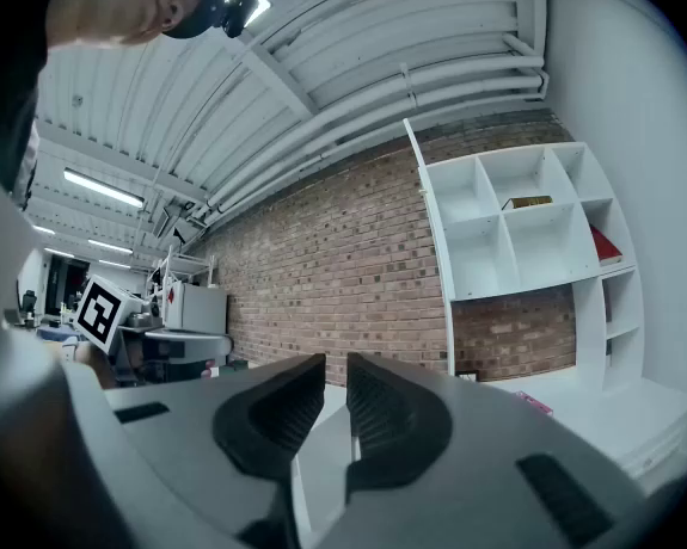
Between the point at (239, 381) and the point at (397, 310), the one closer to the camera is the point at (239, 381).
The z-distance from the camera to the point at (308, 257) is 1417mm.
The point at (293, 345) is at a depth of 1358mm.
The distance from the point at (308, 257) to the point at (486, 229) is 1190mm.
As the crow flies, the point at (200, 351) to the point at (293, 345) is 1307mm.
